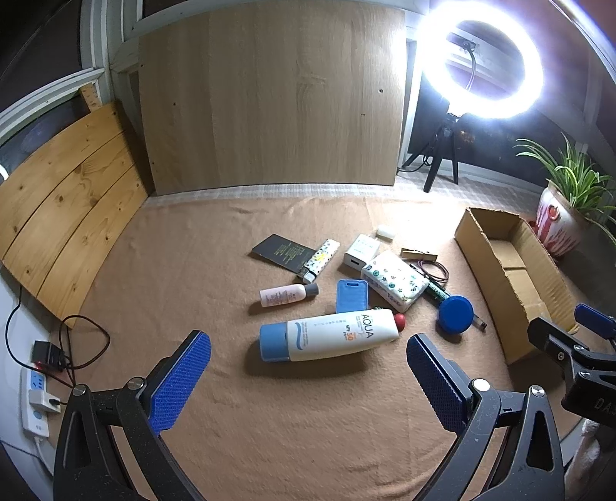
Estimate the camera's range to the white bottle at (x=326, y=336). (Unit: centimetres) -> About 22.6 cm from the camera.
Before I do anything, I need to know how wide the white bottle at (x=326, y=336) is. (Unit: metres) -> Looks like 0.042 m.
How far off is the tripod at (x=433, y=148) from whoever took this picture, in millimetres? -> The depth is 439 mm.
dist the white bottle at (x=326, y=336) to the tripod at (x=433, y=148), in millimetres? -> Roughly 475 mm.
